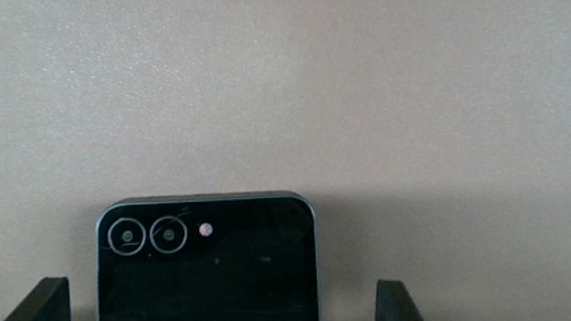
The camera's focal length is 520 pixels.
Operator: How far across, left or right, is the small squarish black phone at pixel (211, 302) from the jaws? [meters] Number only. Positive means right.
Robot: -0.003
